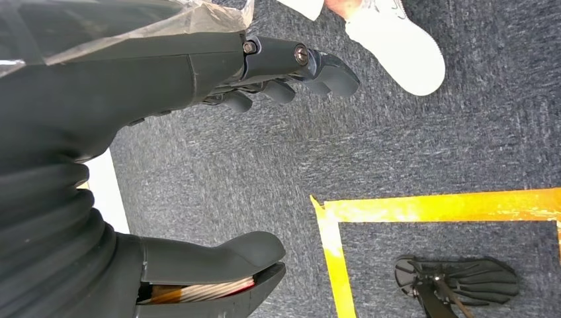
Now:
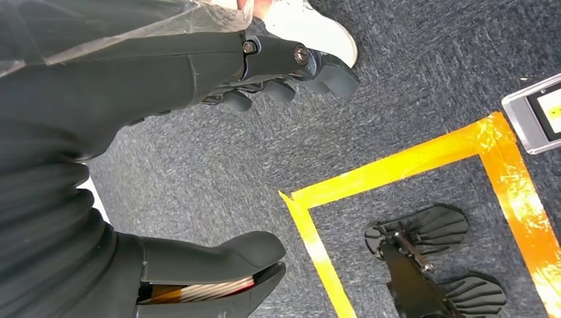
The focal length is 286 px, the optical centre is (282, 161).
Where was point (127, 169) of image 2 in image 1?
[145, 128]
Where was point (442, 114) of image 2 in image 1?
[526, 168]
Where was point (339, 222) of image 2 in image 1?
[370, 245]
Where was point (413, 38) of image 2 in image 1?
[520, 77]
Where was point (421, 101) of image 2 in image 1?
[506, 147]
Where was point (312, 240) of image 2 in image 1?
[333, 253]
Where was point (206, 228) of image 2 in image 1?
[220, 210]
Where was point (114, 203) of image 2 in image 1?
[124, 158]
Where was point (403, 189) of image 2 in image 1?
[453, 232]
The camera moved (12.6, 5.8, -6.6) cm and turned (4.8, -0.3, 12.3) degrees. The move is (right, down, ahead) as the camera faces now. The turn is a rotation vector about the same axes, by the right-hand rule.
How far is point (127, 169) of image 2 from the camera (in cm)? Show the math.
Same point in image 1: (145, 128)
Lens distortion: small
Corrected for the turn = (145, 128) rotated by (-4.8, 0.3, -12.3) degrees = (146, 182)
Shift in x = 146 - 127 = 19 px
Pixels from centre = 146 - 282 = -136 px
Depth = (focal length · move right - pixels from centre · move ahead) / shift = (286 · 12.6 - (-136) · (-6.6)) / 19 = (3603.6 - 897.6) / 19 = 2706 / 19 = 142.4 cm
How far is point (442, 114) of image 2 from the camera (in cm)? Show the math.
Same point in image 1: (526, 168)
Lens distortion: small
Corrected for the turn = (526, 168) rotated by (-4.8, 0.3, -12.3) degrees = (527, 139)
Shift in x = 527 - 442 = 85 px
Pixels from centre = 527 - 282 = 245 px
Depth = (focal length · move right - pixels from centre · move ahead) / shift = (286 · 12.6 - 245 · (-6.6)) / 85 = (3603.6 - (-1617)) / 85 = 5220.6 / 85 = 61.4 cm
